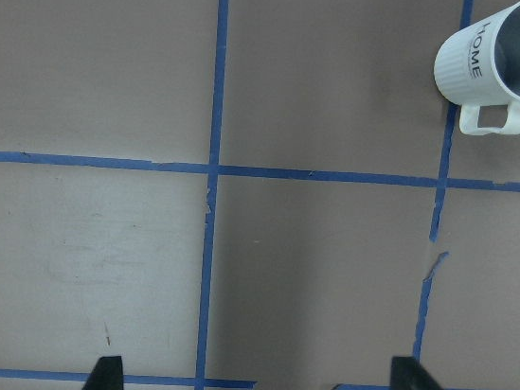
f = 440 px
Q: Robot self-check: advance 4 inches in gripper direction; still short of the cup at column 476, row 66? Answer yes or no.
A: Yes.
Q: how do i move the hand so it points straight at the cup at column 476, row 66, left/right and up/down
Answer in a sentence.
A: Move 8.0 inches to the right and 6.1 inches up to align with the cup at column 476, row 66.
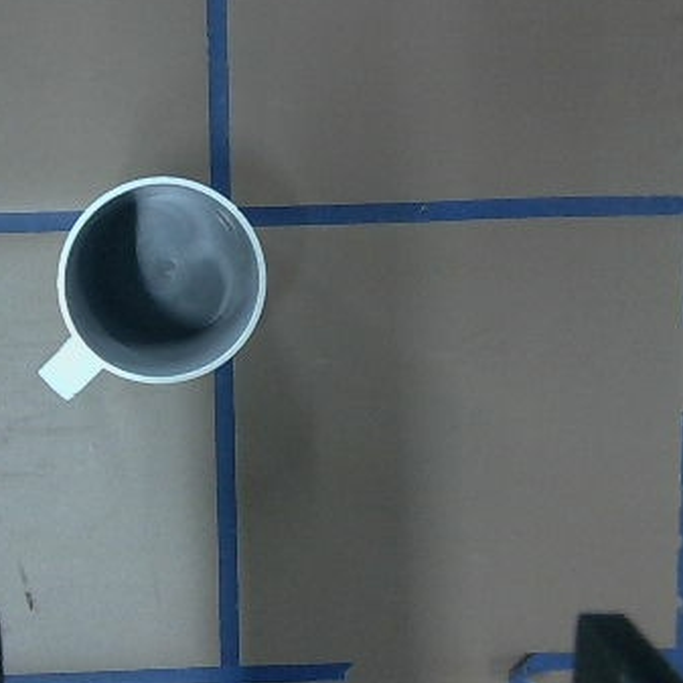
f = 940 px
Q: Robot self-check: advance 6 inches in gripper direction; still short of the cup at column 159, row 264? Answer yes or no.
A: Yes.
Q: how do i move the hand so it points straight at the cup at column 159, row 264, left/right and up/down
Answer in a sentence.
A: Move 1.5 inches to the left and 1.6 inches up to align with the cup at column 159, row 264.
